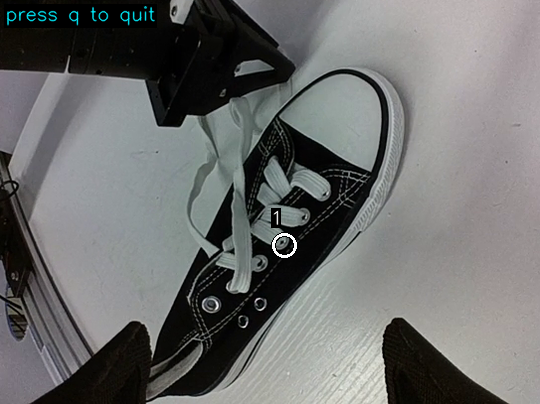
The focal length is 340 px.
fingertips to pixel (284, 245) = 3.2 inches
